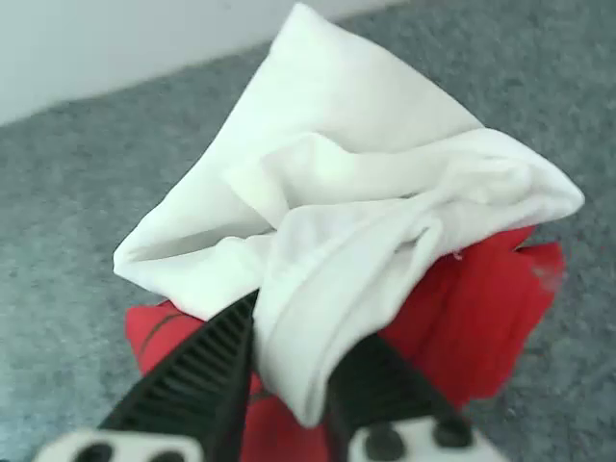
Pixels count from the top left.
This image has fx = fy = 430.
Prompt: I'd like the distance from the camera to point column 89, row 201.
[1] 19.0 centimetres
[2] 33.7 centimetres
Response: [2] 33.7 centimetres

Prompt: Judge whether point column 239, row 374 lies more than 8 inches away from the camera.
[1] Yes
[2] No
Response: [2] No

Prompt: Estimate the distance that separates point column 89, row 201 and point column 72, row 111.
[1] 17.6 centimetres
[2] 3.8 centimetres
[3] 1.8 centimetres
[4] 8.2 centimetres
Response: [4] 8.2 centimetres

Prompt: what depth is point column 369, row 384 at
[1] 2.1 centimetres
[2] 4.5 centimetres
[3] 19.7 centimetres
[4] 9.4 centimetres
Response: [4] 9.4 centimetres

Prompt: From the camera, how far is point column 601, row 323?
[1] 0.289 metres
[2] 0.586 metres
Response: [1] 0.289 metres

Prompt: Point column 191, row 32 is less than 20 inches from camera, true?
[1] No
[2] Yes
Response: [2] Yes

